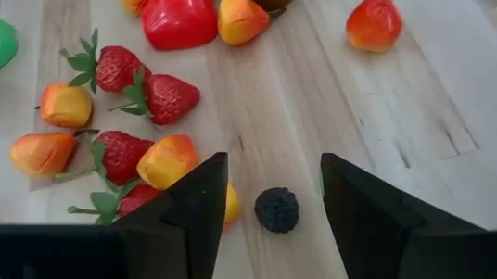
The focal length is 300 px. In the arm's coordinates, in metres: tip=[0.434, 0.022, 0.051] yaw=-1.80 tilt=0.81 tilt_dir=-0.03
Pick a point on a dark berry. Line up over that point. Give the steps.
Dark berry: pixel (277, 206)
Where the gripper would land: (285, 189)
Offset right in the picture: about -0.004 m
Offset up in the picture: about -0.008 m
Picture right, in the arm's axes = (cos(yaw), sin(yaw)) = (cos(-1.80), sin(-1.80)) = (-0.227, -0.974)
Picture up, in the arm's axes = (-sin(yaw), cos(yaw)) = (0.974, -0.227)
Move = offset right * picture right + offset up * picture up = -0.004 * (-0.227, -0.974) + (-0.008) * (0.974, -0.227) = (-0.007, 0.006) m
Goal = tip + move = (0.434, 0.022) + (-0.007, 0.006) = (0.427, 0.028) m
Distance to move = sqrt((-0.007)^2 + 0.006^2) = 0.009 m
Lined up before moving (within 0.02 m)? 0.009 < 0.02, so yes
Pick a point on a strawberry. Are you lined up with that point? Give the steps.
Strawberry: pixel (107, 73)
Where the gripper would land: (285, 189)
Offset right in the picture: about -0.108 m
Offset up in the picture: about 0.073 m
Picture right, in the arm's axes = (cos(yaw), sin(yaw)) = (cos(-1.80), sin(-1.80)) = (-0.227, -0.974)
Picture up, in the arm's axes = (-sin(yaw), cos(yaw)) = (0.974, -0.227)
Move = offset right * picture right + offset up * picture up = -0.108 * (-0.227, -0.974) + 0.073 * (0.974, -0.227) = (0.096, 0.089) m
Goal = tip + move = (0.434, 0.022) + (0.096, 0.089) = (0.530, 0.111) m
Distance to move = sqrt(0.096^2 + 0.089^2) = 0.131 m
Lined up (within 0.02 m)? 0.131 >= 0.02, so no
